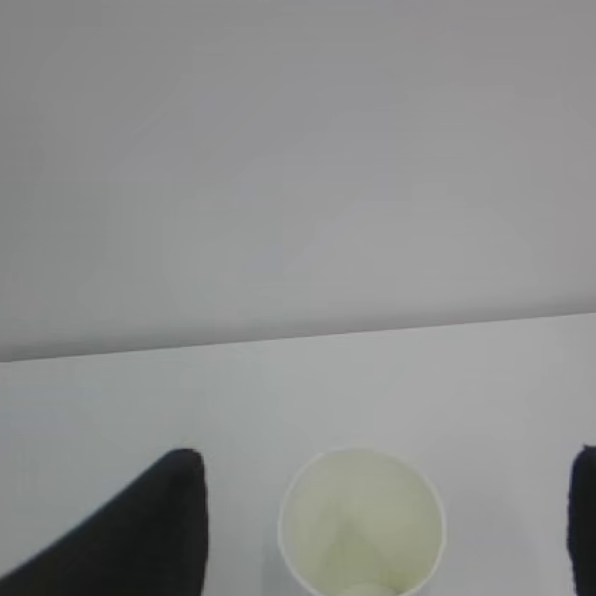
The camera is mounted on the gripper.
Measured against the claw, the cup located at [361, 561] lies left.
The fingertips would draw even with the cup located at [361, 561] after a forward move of 0.242 m.
